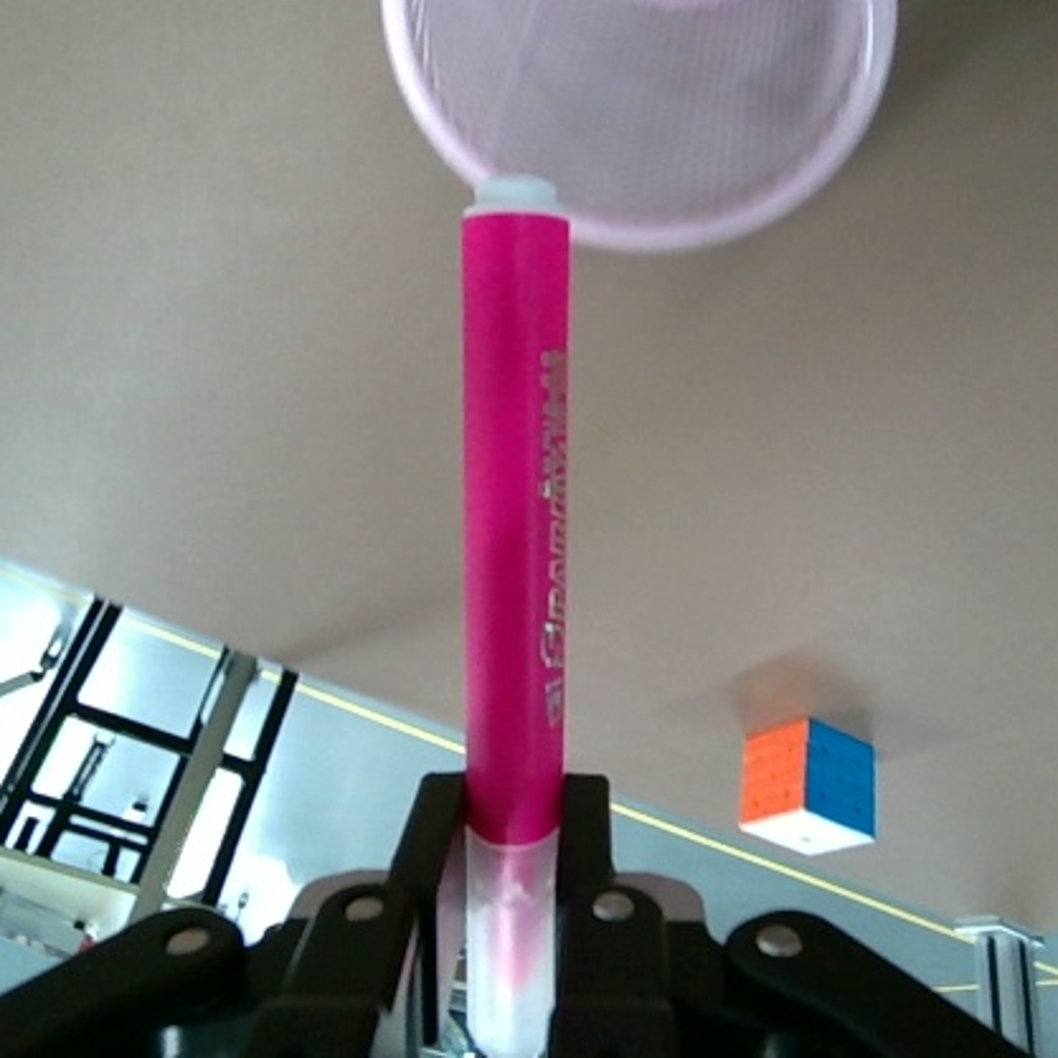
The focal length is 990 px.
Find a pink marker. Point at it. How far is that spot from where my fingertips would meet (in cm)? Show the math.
Where the fingertips would meet: pixel (512, 831), depth ≈ 16.4 cm
Pink marker: pixel (518, 234), depth ≈ 13.0 cm
Ahead = object depth − fingertip depth = 13.0 − 16.4 = -3.4 cm
Right of the fingertips ≈ 0.3 cm
Down from the fingertips ≈ -9.2 cm
Distance = √(ahead² + right² + down²) = √((-3.4)² + 0.3² + (-9.2)²) = 9.8 cm
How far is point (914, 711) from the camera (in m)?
0.58
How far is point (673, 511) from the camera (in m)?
0.45
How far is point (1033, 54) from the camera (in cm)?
25.2
